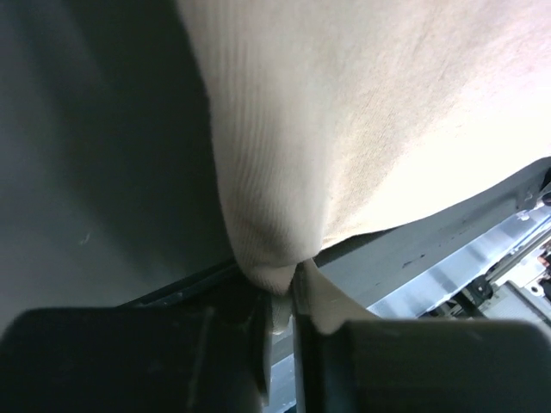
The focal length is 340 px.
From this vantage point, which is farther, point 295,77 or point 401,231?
point 401,231

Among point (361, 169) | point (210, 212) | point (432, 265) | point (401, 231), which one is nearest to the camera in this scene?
point (210, 212)

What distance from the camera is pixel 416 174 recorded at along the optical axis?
13.5cm

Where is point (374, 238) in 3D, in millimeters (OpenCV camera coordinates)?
(48, 16, 171)

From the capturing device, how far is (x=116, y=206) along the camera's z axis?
0.216ft

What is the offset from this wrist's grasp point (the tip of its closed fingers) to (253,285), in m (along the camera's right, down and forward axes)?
(-0.008, 0.003, -0.053)

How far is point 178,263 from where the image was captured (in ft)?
0.30

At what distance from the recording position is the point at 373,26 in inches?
2.67

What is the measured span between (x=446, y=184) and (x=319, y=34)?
126 mm

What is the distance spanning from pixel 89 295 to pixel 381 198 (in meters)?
0.10

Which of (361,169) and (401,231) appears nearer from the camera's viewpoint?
(361,169)

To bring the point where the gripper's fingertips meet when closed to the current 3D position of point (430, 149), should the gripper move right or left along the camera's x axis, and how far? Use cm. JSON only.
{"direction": "right", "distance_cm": 5.6}

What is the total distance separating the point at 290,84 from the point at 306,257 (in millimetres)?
57

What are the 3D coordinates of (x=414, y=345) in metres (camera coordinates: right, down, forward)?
(0.013, 0.013, 0.032)

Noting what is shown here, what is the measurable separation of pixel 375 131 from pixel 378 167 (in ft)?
0.06

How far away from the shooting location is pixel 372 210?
13.8cm

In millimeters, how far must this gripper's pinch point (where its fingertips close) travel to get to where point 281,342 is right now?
82

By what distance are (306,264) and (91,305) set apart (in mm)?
63

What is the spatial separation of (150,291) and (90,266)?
0.02 m

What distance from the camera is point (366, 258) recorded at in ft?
0.60

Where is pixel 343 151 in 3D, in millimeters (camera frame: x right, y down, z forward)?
(18, -16, 95)

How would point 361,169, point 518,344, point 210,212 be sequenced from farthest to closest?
point 361,169 → point 210,212 → point 518,344

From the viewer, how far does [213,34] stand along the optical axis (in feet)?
0.17

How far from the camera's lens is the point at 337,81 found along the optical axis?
73 millimetres

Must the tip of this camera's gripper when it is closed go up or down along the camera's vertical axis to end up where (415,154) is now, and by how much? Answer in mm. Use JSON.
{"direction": "up", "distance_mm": 38}

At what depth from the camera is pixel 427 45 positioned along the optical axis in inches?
3.17

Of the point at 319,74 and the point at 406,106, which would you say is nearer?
the point at 319,74
